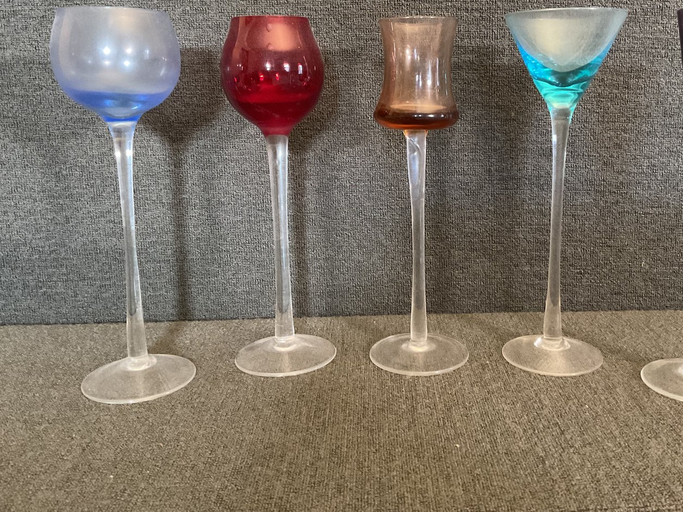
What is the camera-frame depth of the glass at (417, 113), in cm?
41.9
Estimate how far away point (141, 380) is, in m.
0.402
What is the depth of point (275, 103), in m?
0.387
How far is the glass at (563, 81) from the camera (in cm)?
41.8
